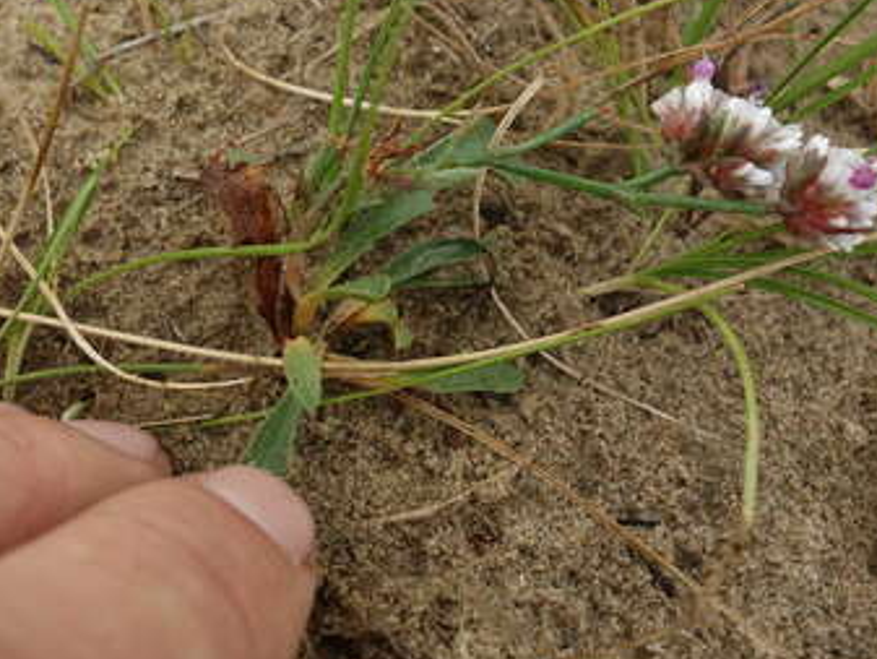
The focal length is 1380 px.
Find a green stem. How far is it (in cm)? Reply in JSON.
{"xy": [625, 191], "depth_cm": 17.4}
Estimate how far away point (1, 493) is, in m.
0.147
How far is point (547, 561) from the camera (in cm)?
18.5
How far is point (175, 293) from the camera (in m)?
0.198
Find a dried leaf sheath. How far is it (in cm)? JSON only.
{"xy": [256, 230], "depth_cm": 18.5}
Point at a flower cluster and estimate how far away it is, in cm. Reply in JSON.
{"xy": [774, 162], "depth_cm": 17.3}
